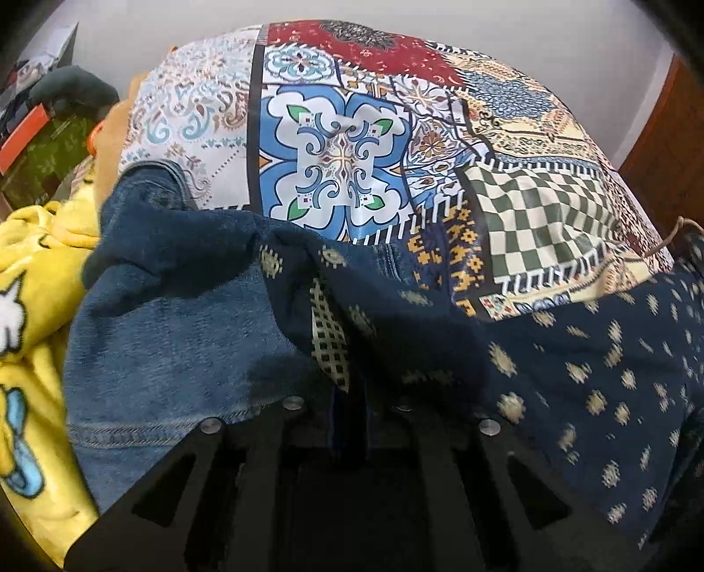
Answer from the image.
depth of the patchwork bedspread at (334, 149) - 18 centimeters
the spot at (474, 199) depth value - 16 centimeters
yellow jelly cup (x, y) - not in frame
